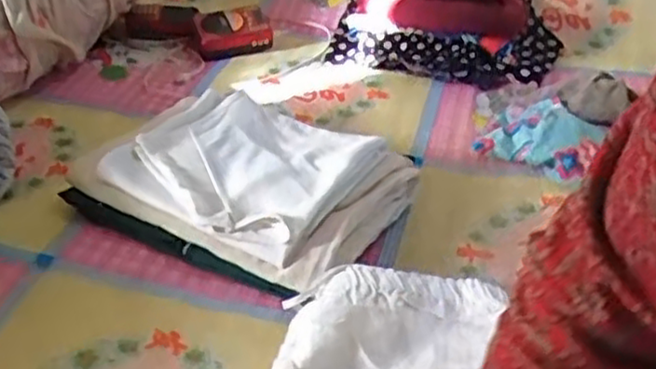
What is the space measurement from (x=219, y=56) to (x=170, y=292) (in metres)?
0.524

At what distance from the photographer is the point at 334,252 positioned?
0.725 metres

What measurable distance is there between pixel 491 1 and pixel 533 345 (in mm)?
835

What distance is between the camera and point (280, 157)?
0.827m

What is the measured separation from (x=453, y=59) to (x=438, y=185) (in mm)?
295

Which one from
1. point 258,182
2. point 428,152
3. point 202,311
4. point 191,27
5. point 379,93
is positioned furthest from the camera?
point 191,27

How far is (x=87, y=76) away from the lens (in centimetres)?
107.4

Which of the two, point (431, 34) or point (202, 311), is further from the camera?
point (431, 34)

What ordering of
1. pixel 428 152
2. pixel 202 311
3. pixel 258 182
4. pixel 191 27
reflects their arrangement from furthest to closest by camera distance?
pixel 191 27
pixel 428 152
pixel 258 182
pixel 202 311

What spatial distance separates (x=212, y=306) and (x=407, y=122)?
443 millimetres

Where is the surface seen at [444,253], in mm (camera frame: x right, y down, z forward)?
(122, 73, 796)

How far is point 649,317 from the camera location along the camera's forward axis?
34.6 cm

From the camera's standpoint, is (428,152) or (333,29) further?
(333,29)

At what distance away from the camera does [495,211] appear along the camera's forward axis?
85.4cm

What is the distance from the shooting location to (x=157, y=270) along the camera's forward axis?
73.2cm

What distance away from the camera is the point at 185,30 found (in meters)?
1.199

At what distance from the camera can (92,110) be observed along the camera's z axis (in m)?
1.005

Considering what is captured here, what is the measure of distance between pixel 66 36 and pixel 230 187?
443 millimetres

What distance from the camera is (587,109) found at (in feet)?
3.208

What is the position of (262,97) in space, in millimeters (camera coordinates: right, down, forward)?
(-95, -126, 1058)

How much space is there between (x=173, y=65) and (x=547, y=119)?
551 millimetres

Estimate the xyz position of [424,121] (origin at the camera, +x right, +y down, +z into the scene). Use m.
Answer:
(0.130, -0.085, 1.013)

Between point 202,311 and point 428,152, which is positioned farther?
point 428,152
